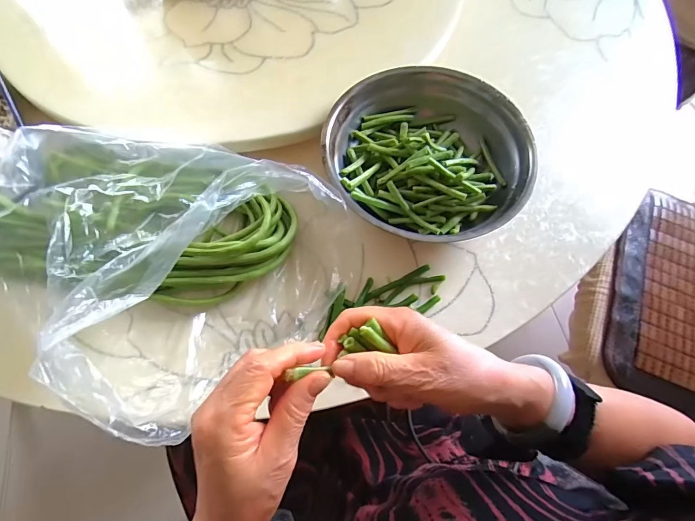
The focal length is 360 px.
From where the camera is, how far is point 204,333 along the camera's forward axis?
1.204 feet

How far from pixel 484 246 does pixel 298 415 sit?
278mm

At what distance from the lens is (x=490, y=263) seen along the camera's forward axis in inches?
15.60

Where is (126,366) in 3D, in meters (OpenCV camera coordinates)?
(-0.214, 0.103, 0.353)

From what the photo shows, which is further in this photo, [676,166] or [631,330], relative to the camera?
[676,166]

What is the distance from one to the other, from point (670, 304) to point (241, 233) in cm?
74.6

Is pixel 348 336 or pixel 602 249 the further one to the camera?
pixel 602 249

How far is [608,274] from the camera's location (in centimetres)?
67.7

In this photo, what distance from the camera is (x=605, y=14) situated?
1.732ft

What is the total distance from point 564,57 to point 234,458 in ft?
2.019

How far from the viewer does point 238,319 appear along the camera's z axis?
1.232 feet

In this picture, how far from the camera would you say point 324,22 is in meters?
0.480

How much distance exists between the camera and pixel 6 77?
0.445 meters

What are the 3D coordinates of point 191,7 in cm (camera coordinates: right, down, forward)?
(-20.9, -33.9, 48.7)

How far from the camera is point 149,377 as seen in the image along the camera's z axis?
347 mm

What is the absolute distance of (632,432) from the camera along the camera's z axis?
28.1 cm

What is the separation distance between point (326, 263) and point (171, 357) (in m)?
0.181

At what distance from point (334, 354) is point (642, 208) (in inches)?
30.01

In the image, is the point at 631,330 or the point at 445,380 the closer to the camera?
the point at 445,380

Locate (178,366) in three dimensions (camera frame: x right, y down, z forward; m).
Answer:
(-0.163, 0.102, 0.351)

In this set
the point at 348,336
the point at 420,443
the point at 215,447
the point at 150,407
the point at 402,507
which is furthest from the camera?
the point at 420,443

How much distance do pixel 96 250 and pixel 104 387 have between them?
0.124m

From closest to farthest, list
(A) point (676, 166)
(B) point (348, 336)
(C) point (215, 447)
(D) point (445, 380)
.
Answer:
(C) point (215, 447), (D) point (445, 380), (B) point (348, 336), (A) point (676, 166)
